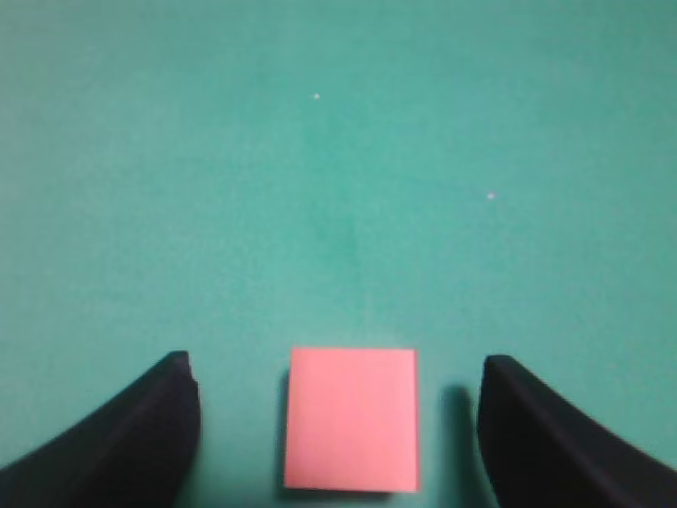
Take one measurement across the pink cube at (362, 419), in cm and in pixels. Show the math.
Real span ≈ 3.0 cm
Endpoints: (288, 418), (417, 421)
Span in the image = √((417 − 288)² + (421 − 418)²) = 129 px
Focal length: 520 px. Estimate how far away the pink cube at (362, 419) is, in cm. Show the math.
Depth = focal length × real span / span in the image = 520 × 3.0 / 129 = 12.1 cm
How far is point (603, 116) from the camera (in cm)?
18.0
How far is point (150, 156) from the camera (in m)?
0.174
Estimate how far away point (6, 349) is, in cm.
15.9
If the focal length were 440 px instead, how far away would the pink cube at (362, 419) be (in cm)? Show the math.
Depth = focal length × real span / span in the image = 440 × 3.0 / 129 = 10.2 cm
